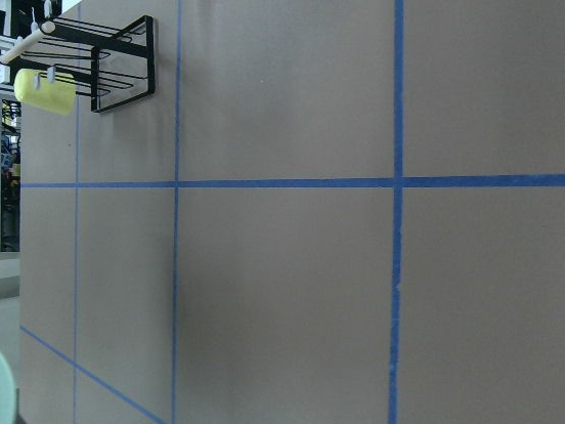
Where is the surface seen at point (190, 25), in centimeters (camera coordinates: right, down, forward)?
(-14.2, -28.9, 72.7)

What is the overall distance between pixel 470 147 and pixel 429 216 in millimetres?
72

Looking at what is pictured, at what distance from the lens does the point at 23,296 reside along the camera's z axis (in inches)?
52.09

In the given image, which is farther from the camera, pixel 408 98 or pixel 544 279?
pixel 408 98

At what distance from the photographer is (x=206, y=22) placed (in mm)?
699

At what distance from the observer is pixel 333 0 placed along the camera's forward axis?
20.87 inches

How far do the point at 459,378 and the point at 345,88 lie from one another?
1.024 feet

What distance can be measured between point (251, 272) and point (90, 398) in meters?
0.609

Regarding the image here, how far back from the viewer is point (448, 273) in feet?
1.434

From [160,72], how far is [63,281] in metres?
0.594

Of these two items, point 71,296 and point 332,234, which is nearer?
point 332,234

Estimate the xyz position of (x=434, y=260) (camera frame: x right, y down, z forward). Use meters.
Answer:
(0.142, 0.046, 0.447)

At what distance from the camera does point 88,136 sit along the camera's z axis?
99.9cm

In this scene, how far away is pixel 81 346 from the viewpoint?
1.034 m

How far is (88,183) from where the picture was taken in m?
1.001

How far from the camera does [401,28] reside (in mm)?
470

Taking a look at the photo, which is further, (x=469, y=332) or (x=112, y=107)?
(x=112, y=107)

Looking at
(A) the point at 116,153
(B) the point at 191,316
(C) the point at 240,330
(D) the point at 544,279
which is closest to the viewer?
(D) the point at 544,279

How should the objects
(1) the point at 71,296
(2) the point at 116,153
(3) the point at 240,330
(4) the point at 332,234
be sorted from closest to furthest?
1. (4) the point at 332,234
2. (3) the point at 240,330
3. (2) the point at 116,153
4. (1) the point at 71,296

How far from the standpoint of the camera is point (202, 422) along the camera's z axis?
28.01 inches

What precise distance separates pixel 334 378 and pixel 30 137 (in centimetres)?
112.3

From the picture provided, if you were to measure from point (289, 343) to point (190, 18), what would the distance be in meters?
0.506

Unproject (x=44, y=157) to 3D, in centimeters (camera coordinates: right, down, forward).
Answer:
(-60.7, -14.0, 118.8)
